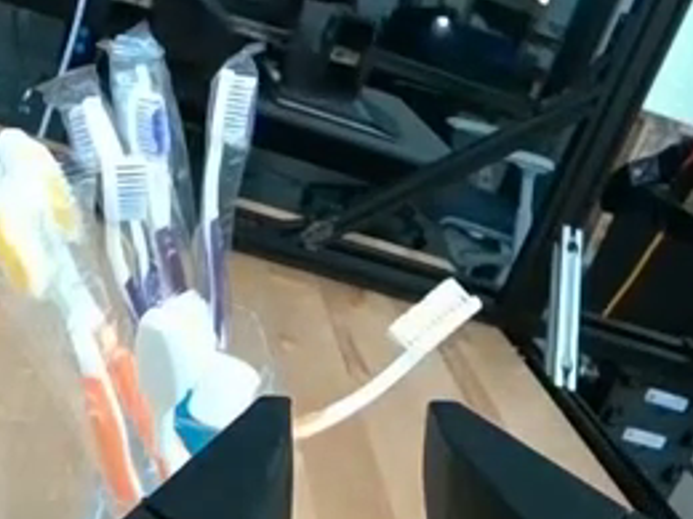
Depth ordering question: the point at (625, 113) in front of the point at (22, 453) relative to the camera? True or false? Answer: false
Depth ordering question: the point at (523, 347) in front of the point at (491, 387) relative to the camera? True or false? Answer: false
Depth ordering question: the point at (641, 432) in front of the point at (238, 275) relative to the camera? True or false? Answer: false
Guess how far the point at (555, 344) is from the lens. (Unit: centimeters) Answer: 76.5 cm
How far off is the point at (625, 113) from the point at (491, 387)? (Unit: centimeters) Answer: 27.5 cm
